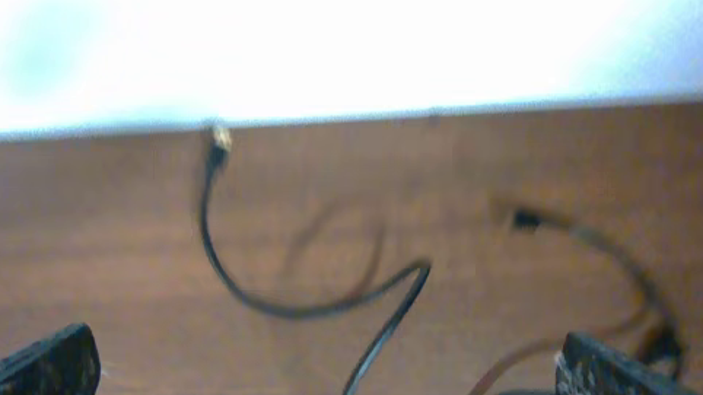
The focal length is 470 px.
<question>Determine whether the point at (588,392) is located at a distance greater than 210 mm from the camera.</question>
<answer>No</answer>
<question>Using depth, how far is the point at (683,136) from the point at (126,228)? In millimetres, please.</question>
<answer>474</answer>
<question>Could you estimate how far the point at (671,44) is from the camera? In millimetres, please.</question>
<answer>360</answer>
